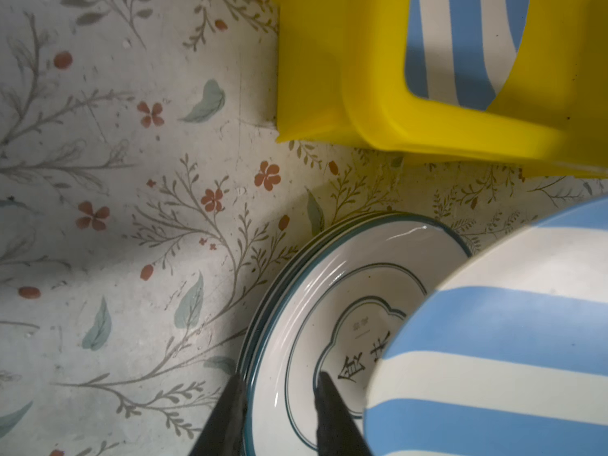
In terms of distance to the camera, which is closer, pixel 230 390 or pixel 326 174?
pixel 230 390

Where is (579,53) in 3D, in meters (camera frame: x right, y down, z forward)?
(0.276, -0.165, 0.308)

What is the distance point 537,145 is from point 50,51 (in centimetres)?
20.3

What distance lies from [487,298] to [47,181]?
19.6 cm

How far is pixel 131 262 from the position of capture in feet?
0.44

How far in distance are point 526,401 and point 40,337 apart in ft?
0.78

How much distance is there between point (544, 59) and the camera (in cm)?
28.0

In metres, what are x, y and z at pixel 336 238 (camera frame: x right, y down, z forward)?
(0.018, 0.006, 0.155)

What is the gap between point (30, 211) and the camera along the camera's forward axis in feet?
0.36

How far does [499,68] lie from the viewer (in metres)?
0.23

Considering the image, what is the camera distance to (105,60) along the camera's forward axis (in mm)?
119

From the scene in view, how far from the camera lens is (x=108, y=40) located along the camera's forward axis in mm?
118

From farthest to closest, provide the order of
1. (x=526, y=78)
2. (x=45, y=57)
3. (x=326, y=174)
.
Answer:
(x=526, y=78) > (x=326, y=174) > (x=45, y=57)

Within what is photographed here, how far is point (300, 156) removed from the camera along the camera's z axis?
0.17m

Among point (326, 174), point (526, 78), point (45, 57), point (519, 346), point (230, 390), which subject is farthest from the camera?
point (526, 78)

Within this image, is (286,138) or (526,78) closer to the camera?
(286,138)

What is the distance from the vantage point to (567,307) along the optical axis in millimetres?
127

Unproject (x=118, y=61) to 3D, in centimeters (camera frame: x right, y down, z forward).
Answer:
(-8.7, -7.3, 12.1)

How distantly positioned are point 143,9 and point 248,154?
0.258ft

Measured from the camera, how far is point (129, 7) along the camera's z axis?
0.397 ft

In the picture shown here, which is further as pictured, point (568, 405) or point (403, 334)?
point (568, 405)

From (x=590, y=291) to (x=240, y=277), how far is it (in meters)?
0.16

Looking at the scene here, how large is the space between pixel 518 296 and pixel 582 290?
26mm
